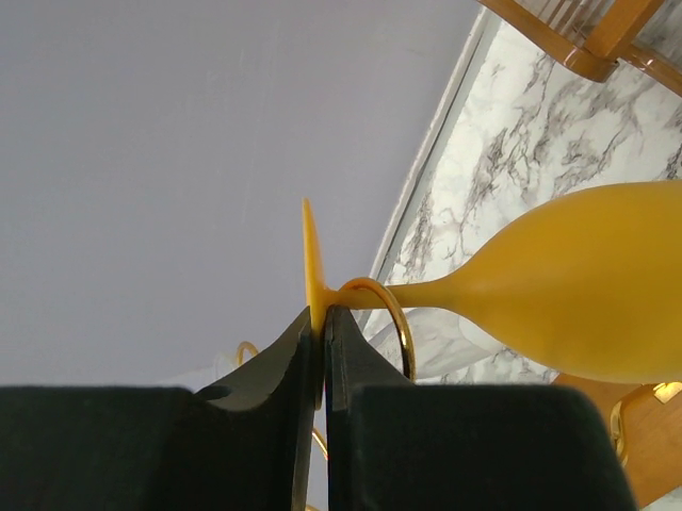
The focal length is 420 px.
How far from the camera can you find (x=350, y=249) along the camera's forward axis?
0.667 m

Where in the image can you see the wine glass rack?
(400, 319)

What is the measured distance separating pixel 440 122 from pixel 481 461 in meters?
0.566

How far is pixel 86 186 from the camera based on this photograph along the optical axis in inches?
16.32

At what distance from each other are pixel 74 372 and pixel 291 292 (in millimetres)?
319

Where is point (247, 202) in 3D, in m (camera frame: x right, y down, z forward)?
(-0.121, -0.072, 0.518)

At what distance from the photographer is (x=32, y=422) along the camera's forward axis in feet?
0.104

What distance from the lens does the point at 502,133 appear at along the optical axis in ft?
1.531

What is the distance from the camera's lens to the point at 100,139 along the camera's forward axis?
392mm

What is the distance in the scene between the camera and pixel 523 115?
442mm

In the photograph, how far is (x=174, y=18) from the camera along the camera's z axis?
355 millimetres

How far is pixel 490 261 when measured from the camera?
14.6 cm

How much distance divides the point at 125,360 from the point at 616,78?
0.671 metres

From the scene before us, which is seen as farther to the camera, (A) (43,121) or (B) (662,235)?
(A) (43,121)

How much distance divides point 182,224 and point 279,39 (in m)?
0.233

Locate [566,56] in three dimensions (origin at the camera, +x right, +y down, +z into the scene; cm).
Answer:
(12.1, -11.1, 22.6)

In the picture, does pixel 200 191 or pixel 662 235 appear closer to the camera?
pixel 662 235
